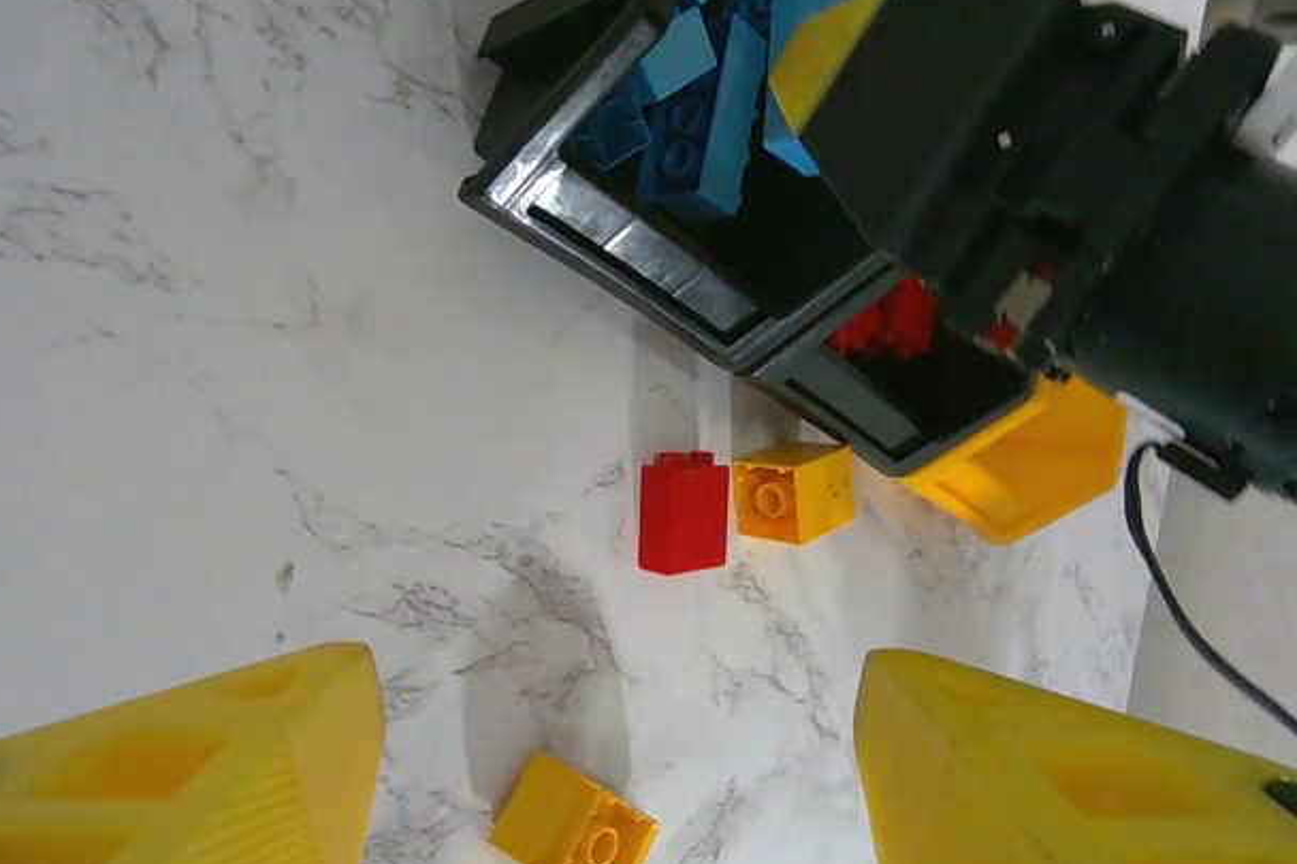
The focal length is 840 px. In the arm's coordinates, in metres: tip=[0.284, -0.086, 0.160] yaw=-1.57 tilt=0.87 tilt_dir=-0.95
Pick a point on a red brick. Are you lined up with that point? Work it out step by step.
Red brick: pixel (683, 513)
Where the gripper would land if lowered straight down: (197, 523)
Offset right in the image ≈ 0.158 m
Offset up in the image ≈ -0.010 m
Image right, in the arm's axes = (cos(yaw), sin(yaw)) = (cos(-1.57), sin(-1.57)) = (0.001, -1.000)
Image up, in the arm's axes = (-sin(yaw), cos(yaw)) = (1.000, 0.001)
Move = offset right · image right + offset up · image up = 0.158 · (0.001, -1.000) + (-0.010) · (1.000, 0.001) = (-0.010, -0.158) m
Goal = tip + move = (0.284, -0.086) + (-0.010, -0.158) = (0.274, -0.244) m
Length of the move = √((-0.010)² + (-0.158)²) = 0.158 m
Lined up (within 0.02 m)? 0.158 ≥ 0.02, so no
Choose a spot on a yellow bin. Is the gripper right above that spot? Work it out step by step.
Yellow bin: pixel (1042, 476)
Where the gripper would land if lowered straight down: (197, 523)
Offset right in the image ≈ 0.400 m
Offset up in the image ≈ -0.010 m, after correcting for the viewing angle (in raw pixels, the point is above the landing spot)
Image right, in the arm's axes = (cos(yaw), sin(yaw)) = (cos(-1.57), sin(-1.57)) = (0.001, -1.000)
Image up, in the arm's axes = (-sin(yaw), cos(yaw)) = (1.000, 0.001)
Move = offset right · image right + offset up · image up = 0.400 · (0.001, -1.000) + (-0.010) · (1.000, 0.001) = (-0.010, -0.400) m
Goal = tip + move = (0.284, -0.086) + (-0.010, -0.400) = (0.274, -0.486) m
Length of the move = √((-0.010)² + (-0.400)²) = 0.400 m
Lined up (within 0.02 m)? 0.400 ≥ 0.02, so no
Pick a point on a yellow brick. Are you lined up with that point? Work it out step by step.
Yellow brick: pixel (577, 833)
Where the gripper would land if lowered straight down: (197, 523)
Offset right in the image ≈ 0.103 m
Offset up in the image ≈ -0.106 m
Image right, in the arm's axes = (cos(yaw), sin(yaw)) = (cos(-1.57), sin(-1.57)) = (0.001, -1.000)
Image up, in the arm's axes = (-sin(yaw), cos(yaw)) = (1.000, 0.001)
Move = offset right · image right + offset up · image up = 0.103 · (0.001, -1.000) + (-0.106) · (1.000, 0.001) = (-0.106, -0.103) m
Goal = tip + move = (0.284, -0.086) + (-0.106, -0.103) = (0.178, -0.189) m
Length of the move = √((-0.106)² + (-0.103)²) = 0.148 m
Lined up (within 0.02 m)? 0.148 ≥ 0.02, so no
